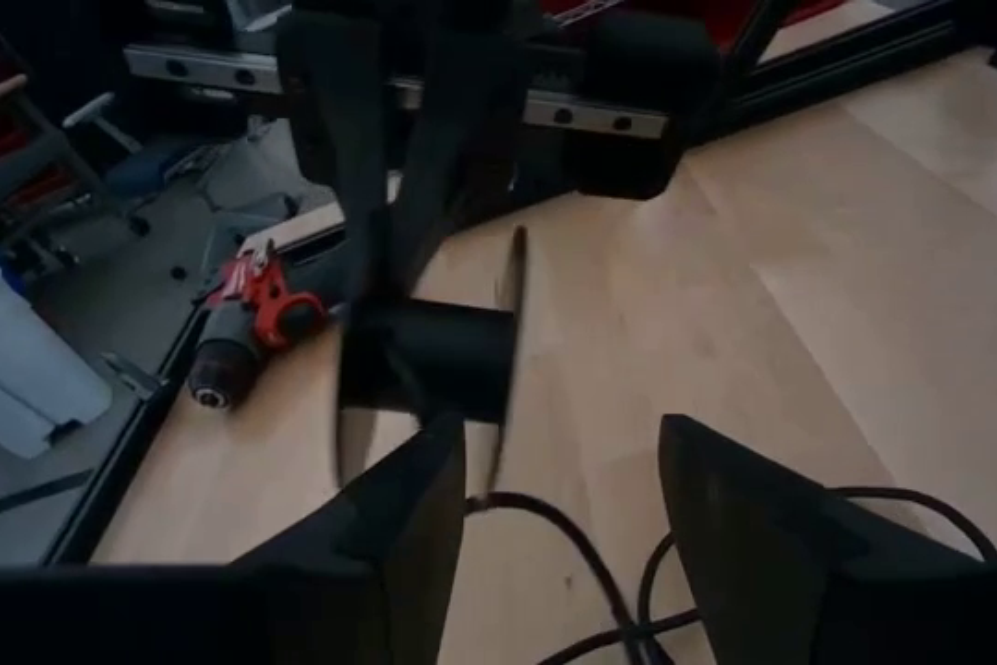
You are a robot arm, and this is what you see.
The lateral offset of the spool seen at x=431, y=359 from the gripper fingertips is 3 centimetres left.
